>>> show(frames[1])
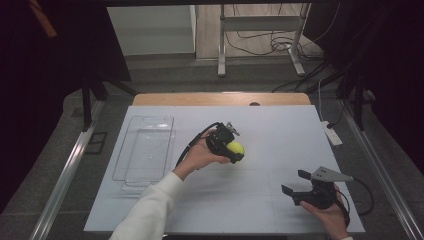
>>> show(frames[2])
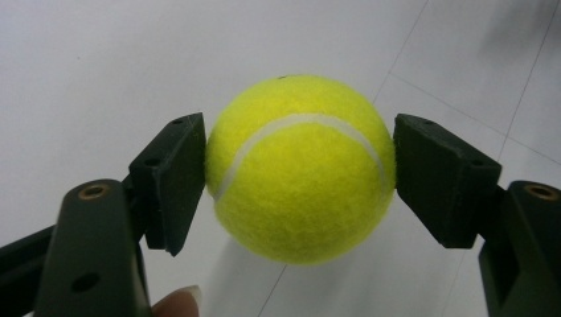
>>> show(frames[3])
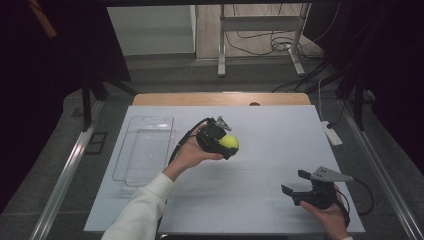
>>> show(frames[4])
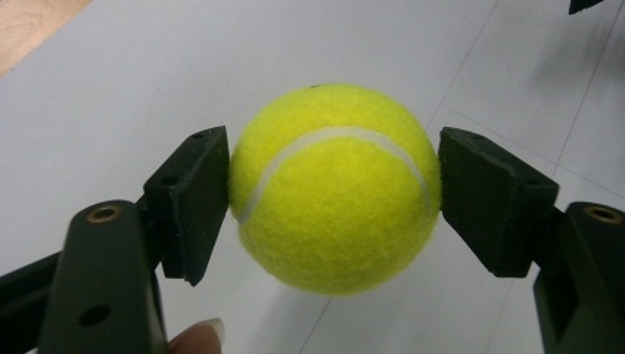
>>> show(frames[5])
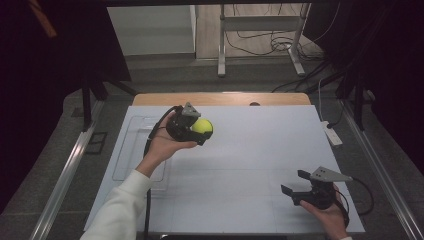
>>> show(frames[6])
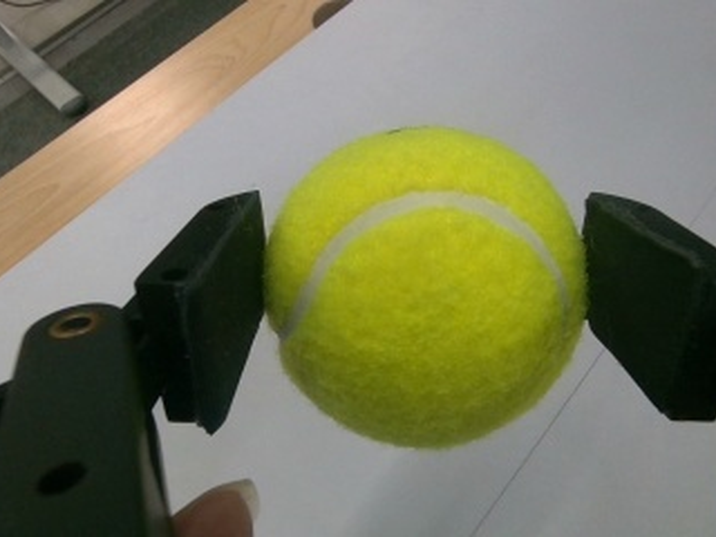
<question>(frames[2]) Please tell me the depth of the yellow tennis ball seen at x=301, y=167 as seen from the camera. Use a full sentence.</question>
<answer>Relative to the camera, the yellow tennis ball seen at x=301, y=167 sits at a depth of 0.072 m.</answer>
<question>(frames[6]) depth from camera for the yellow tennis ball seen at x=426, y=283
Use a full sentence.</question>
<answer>Relative to the camera, the yellow tennis ball seen at x=426, y=283 sits at a depth of 0.070 m.</answer>
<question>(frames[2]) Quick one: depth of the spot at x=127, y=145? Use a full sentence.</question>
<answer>Seen from the camera, the spot at x=127, y=145 lies at a depth of 0.178 m.</answer>
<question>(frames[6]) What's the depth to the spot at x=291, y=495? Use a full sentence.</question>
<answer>The estimated depth of the spot at x=291, y=495 from the camera is 0.230 m.</answer>
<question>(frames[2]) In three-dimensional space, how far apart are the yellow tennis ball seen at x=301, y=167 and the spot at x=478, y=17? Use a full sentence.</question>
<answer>The yellow tennis ball seen at x=301, y=167 and the spot at x=478, y=17 are 0.250 m apart.</answer>
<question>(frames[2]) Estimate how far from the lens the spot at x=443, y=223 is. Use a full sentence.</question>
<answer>The spot at x=443, y=223 sits 0.078 m from the camera.</answer>
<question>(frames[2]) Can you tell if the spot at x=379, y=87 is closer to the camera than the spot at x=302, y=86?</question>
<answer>no</answer>
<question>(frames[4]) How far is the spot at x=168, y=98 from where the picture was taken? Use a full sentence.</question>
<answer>Looking through the camera, the spot at x=168, y=98 is about 0.242 m away.</answer>
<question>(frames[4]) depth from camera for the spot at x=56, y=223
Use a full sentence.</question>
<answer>From the lens, the spot at x=56, y=223 is about 0.206 m away.</answer>
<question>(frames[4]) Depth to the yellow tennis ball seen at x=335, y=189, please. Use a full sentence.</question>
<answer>The distance from the camera to the yellow tennis ball seen at x=335, y=189 is 0.071 m.</answer>
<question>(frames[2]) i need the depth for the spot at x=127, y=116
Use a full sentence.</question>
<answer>Looking through the camera, the spot at x=127, y=116 is about 0.183 m away.</answer>
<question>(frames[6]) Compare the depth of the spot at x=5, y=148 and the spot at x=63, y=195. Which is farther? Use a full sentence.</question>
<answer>Measured from the camera, the farther of the spot at x=5, y=148 and the spot at x=63, y=195 is the spot at x=5, y=148.</answer>
